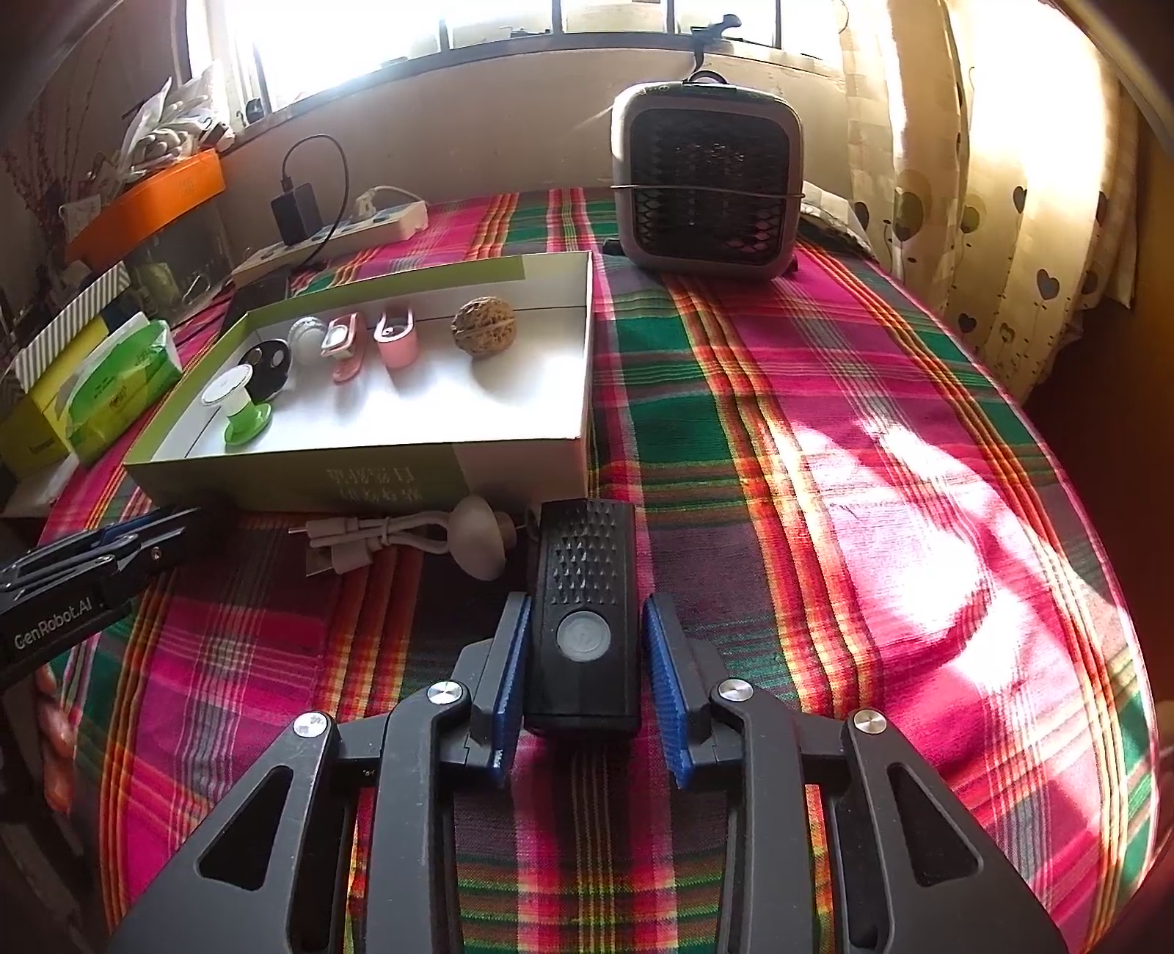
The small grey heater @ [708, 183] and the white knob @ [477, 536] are 23.5 cm apart.
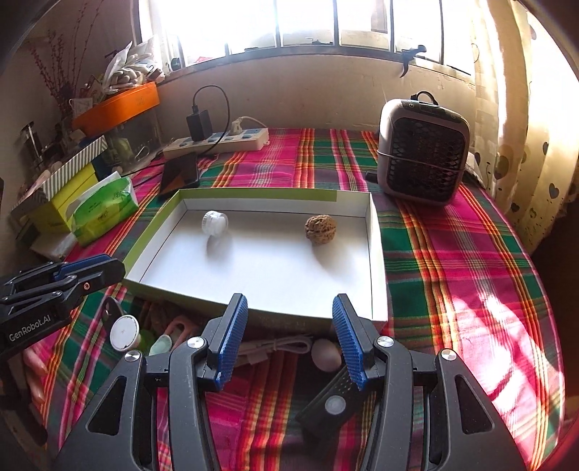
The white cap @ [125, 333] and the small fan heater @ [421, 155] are 34.7 cm apart.
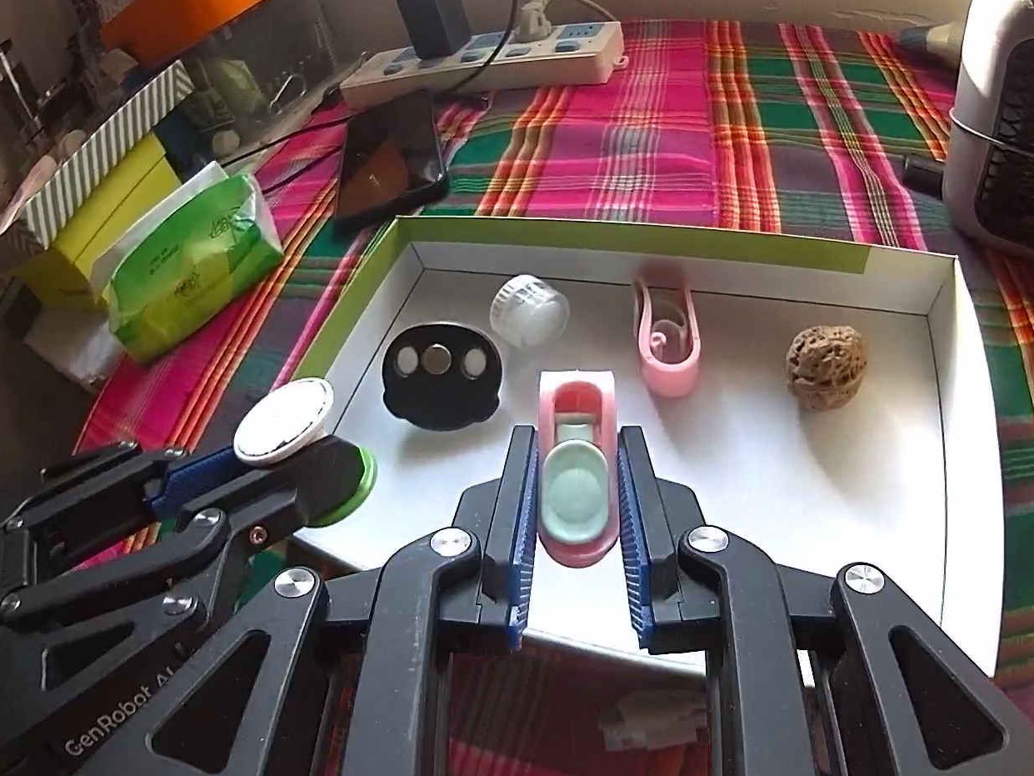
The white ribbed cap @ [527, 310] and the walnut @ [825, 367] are 10.7 cm apart.
